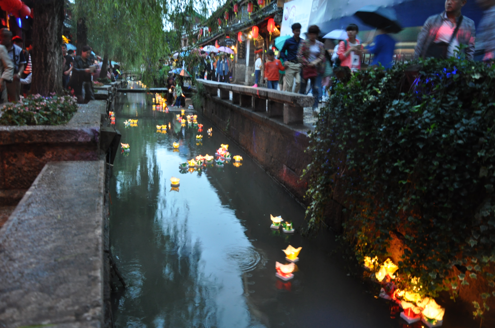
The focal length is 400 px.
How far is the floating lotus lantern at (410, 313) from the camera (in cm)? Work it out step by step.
Edge pixels: (410, 302), (410, 323)
Physical size ~ 15.3 cm
Size in the image = 323 - 302 = 21 px
Depth = focal length * physical size / size in the image = 400 * 15.3 / 21 = 291.4 cm
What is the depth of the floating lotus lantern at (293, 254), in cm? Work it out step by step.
Edge pixels: (282, 250), (298, 255)
Physical size ~ 16.0 cm
Size in the image = sqrt((298 - 282)**2 + (255 - 250)**2) = 17 px
Depth = focal length * physical size / size in the image = 400 * 16.0 / 17 = 376.5 cm
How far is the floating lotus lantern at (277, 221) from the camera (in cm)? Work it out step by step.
Edge pixels: (277, 216), (277, 229)
Physical size ~ 14.8 cm
Size in the image = 229 - 216 = 13 px
Depth = focal length * physical size / size in the image = 400 * 14.8 / 13 = 455.4 cm
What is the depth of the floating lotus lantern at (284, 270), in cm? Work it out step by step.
Edge pixels: (275, 267), (294, 267)
Physical size ~ 16.8 cm
Size in the image = 294 - 275 = 19 px
Depth = focal length * physical size / size in the image = 400 * 16.8 / 19 = 353.7 cm
